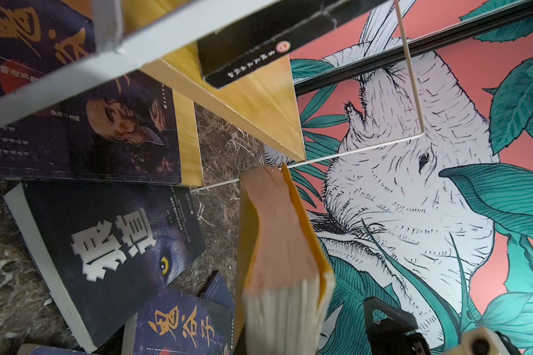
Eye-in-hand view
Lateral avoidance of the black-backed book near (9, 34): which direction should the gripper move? right
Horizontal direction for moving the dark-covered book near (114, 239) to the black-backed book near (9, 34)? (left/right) left
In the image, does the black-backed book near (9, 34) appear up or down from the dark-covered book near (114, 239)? up
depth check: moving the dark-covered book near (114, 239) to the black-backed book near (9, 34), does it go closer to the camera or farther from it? closer
